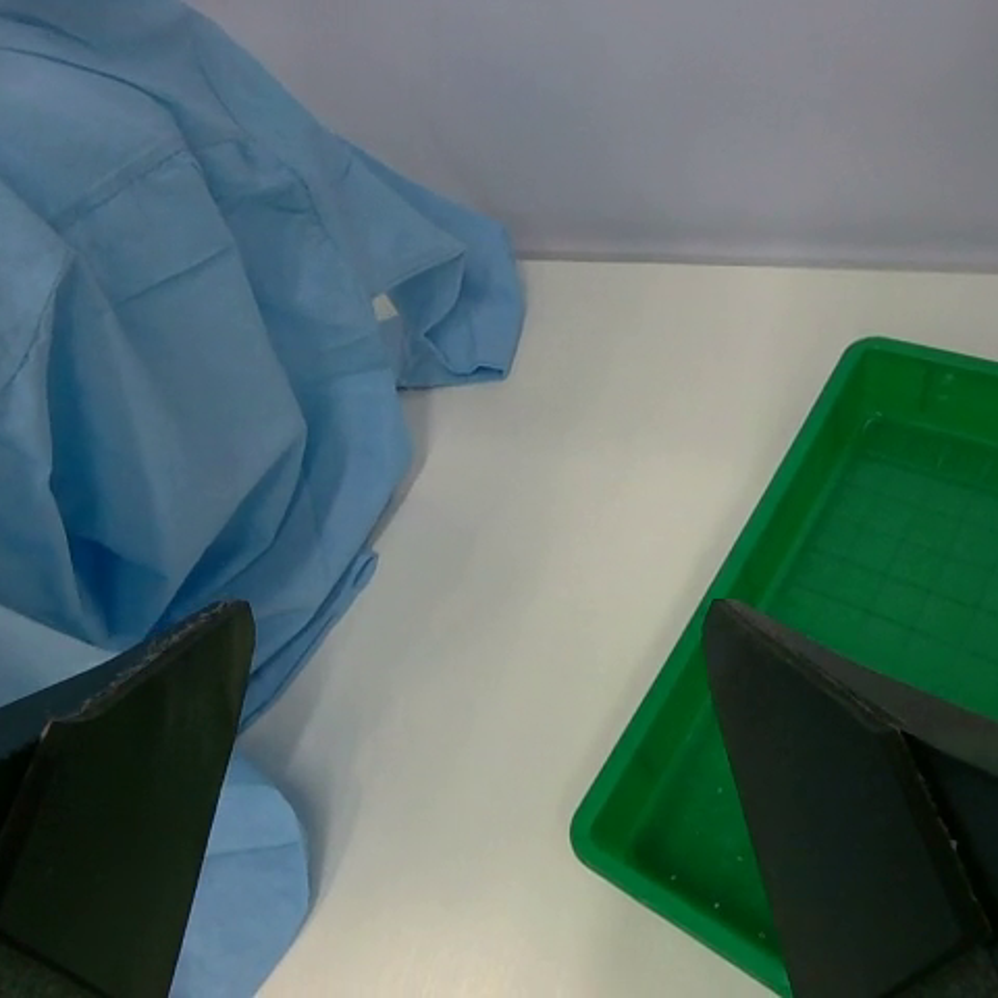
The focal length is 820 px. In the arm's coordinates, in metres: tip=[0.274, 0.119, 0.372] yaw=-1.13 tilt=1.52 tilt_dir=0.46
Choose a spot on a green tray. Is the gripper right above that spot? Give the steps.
Green tray: at (942, 529)
Where the gripper would land: (687, 915)
Error right in the picture ≈ 0.180 m
Error up in the picture ≈ 0.213 m
Picture right, in the arm's axes = (cos(yaw), sin(yaw)) = (cos(-1.13), sin(-1.13)) = (0.427, -0.904)
Picture up, in the arm's axes = (-sin(yaw), cos(yaw)) = (0.904, 0.427)
Move = error right × picture right + error up × picture up = 0.180 × (0.427, -0.904) + 0.213 × (0.904, 0.427) = (0.269, -0.072) m
New position = tip + move = (0.274, 0.119) + (0.269, -0.072) = (0.543, 0.047) m
Distance to move = √(0.269² + (-0.072)²) = 0.278 m
Lined up (within 0.02 m)? 0.278 ≥ 0.02, so no
